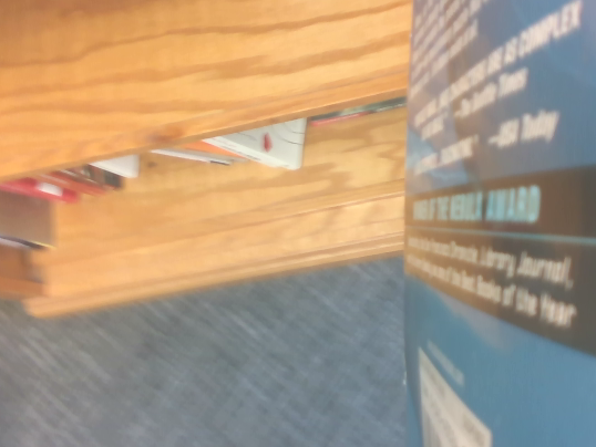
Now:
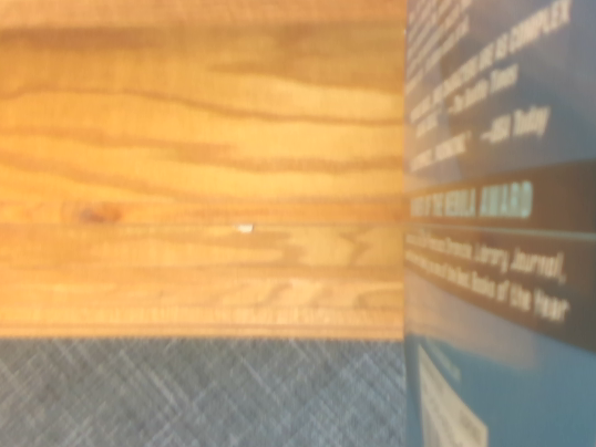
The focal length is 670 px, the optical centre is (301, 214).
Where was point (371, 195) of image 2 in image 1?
[388, 71]
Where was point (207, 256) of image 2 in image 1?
[264, 198]
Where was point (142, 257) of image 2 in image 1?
[207, 210]
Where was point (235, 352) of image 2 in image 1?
[305, 286]
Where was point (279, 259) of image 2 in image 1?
[328, 188]
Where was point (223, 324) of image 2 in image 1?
[289, 256]
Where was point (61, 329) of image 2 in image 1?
[150, 286]
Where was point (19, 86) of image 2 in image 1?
[82, 47]
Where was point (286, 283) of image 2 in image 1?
[338, 208]
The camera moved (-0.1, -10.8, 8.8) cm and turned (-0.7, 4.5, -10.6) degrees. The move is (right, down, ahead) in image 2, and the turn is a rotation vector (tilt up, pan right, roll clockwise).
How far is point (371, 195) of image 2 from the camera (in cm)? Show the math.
Match in image 1: (388, 71)
Lens distortion: small
Corrected for the turn = (388, 71) rotated by (0.7, -4.5, 10.6) degrees = (361, 77)
Shift in y = 77 - 195 = -118 px
Pixels from centre = 77 - 214 = -137 px
Depth = (focal length · move down - pixels from centre · move ahead) / shift = (670 · (-10.8) - (-137) · 8.8) / (-118) = (-7236 - (-1205.6)) / (-118) = -6030.4 / (-118) = 51.1 cm
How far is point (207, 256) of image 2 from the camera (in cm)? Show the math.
Match in image 1: (264, 198)
Lens distortion: small
Corrected for the turn = (264, 198) rotated by (0.7, -4.5, 10.6) degrees = (216, 178)
Shift in y = 178 - 256 = -78 px
Pixels from centre = 178 - 214 = -36 px
Depth = (focal length · move down - pixels from centre · move ahead) / shift = (670 · (-10.8) - (-36) · 8.8) / (-78) = (-7236 - (-316.8)) / (-78) = -6919.2 / (-78) = 88.7 cm
